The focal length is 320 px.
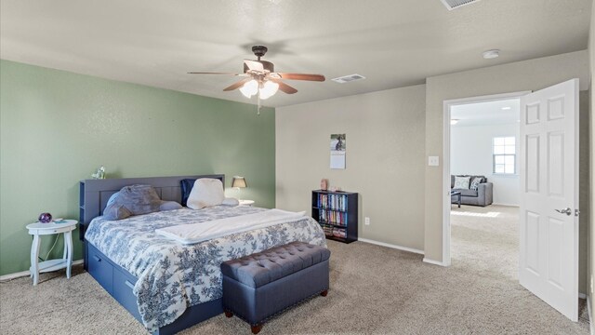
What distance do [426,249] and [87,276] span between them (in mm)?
4214

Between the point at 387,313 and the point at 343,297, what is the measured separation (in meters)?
0.46

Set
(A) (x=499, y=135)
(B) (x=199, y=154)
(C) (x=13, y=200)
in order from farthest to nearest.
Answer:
1. (A) (x=499, y=135)
2. (B) (x=199, y=154)
3. (C) (x=13, y=200)

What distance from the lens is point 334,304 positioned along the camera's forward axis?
2.96m

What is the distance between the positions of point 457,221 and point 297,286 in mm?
5336

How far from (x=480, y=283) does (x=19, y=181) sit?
17.5 feet

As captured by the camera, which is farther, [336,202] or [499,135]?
[499,135]

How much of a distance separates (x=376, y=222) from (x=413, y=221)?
24.9 inches

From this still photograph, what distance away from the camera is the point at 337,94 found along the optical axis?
5.36m

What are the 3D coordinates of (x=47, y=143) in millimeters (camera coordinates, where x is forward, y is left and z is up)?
(3826, 3008, 286)

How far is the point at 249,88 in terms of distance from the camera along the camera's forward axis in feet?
9.93

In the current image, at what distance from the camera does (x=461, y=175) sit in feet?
32.3

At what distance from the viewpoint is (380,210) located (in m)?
5.15

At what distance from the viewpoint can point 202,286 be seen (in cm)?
262

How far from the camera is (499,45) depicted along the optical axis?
3.04 metres

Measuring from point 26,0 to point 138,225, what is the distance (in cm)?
211

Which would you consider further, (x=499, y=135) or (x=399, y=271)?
(x=499, y=135)

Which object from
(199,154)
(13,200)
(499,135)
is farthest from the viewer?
(499,135)

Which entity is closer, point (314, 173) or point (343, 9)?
point (343, 9)

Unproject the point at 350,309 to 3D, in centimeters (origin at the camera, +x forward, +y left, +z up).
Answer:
(288, -48, -128)

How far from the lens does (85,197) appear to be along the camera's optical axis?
12.8 ft

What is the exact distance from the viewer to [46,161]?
3830 millimetres

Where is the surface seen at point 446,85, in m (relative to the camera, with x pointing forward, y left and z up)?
(4.07, -1.91, 1.05)
